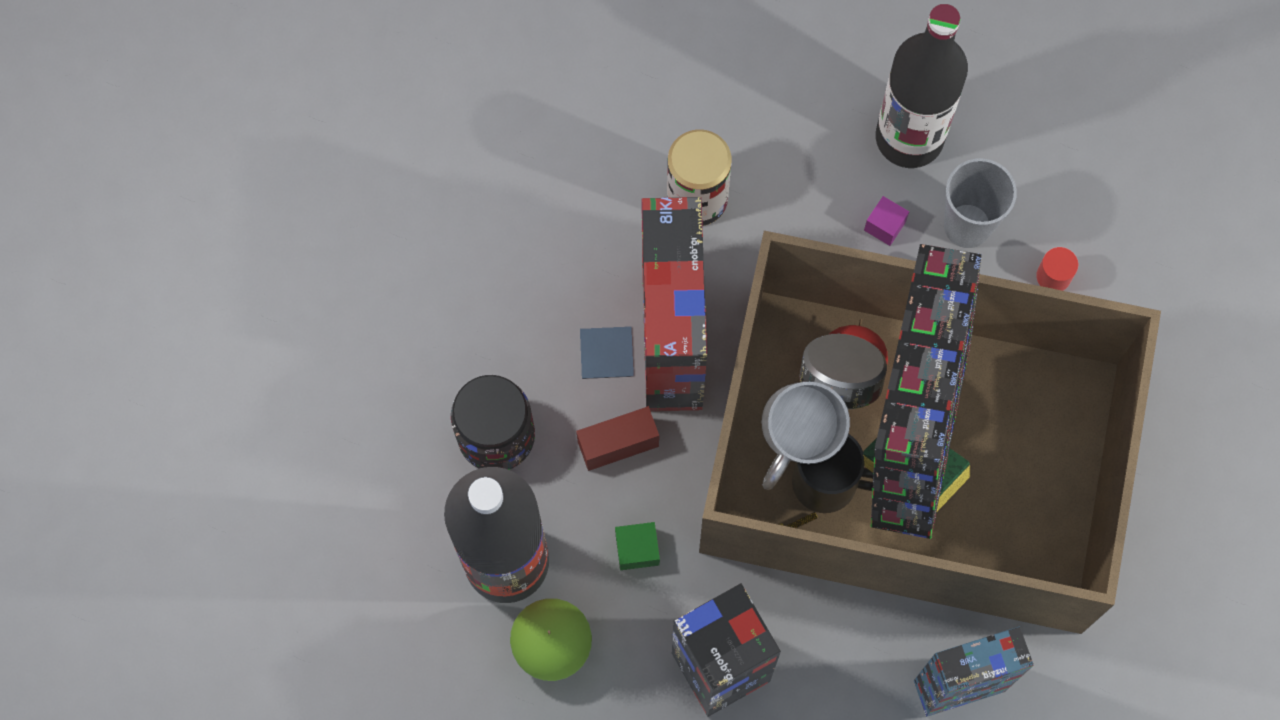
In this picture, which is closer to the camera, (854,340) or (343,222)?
(854,340)

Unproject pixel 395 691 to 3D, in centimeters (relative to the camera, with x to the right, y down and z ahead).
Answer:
(-24.9, 33.7, 227.7)

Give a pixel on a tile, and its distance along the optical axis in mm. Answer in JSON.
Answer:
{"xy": [606, 352], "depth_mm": 2374}

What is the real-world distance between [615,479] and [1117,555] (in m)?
0.525

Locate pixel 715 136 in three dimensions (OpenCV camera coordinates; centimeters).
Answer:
(7.8, -23.1, 231.5)

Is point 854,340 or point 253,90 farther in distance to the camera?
point 253,90

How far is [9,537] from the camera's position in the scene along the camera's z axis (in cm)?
232.4

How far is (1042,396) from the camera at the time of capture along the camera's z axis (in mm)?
2358

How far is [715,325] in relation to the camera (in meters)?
2.385

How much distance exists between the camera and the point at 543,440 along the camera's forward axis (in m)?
2.350

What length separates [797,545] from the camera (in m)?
2.178

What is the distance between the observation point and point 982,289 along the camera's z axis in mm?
2235

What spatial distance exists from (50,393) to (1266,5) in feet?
4.569

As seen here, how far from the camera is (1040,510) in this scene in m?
2.323

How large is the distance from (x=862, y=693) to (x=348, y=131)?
2.695 feet

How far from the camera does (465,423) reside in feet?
7.383

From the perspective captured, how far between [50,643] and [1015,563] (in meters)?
0.994
